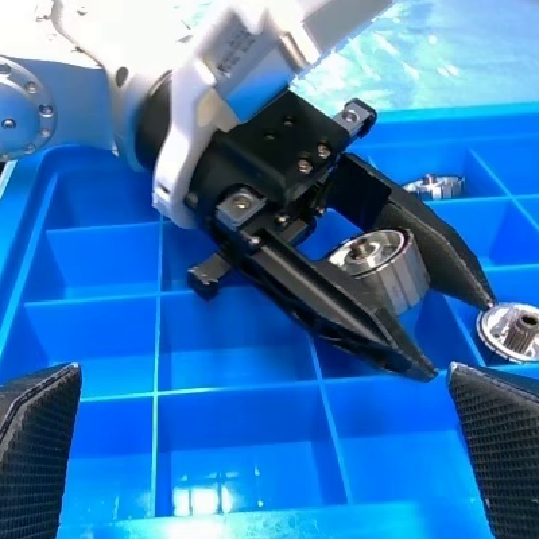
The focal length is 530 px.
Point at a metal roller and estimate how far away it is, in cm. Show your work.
Position in the image: (384, 256)
Edge pixels: (356, 237), (427, 292)
Apparent size = sqrt((427 - 356)^2 + (292 - 237)^2) = 90 px
Real size ≈ 3.0 cm
Distance from the camera = focal length * real size / apparent size = 530 * 3.0 / 90 = 17.7 cm
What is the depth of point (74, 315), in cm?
20.9
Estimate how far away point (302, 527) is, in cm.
12.2
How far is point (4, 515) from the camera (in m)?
0.07
